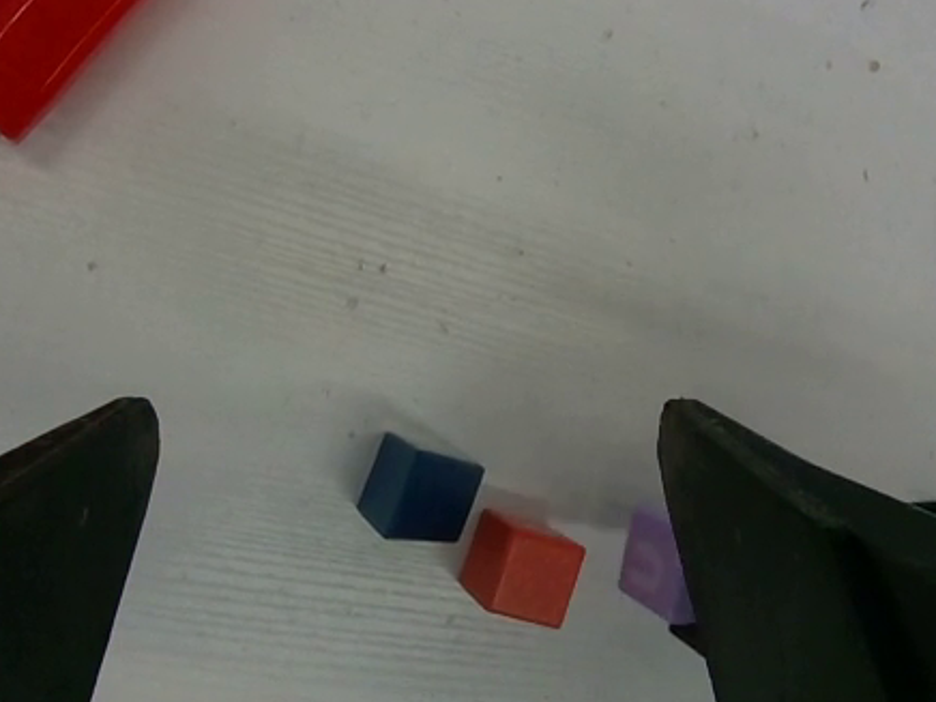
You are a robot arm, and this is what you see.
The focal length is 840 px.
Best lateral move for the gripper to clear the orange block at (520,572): left.
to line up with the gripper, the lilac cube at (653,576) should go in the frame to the left.
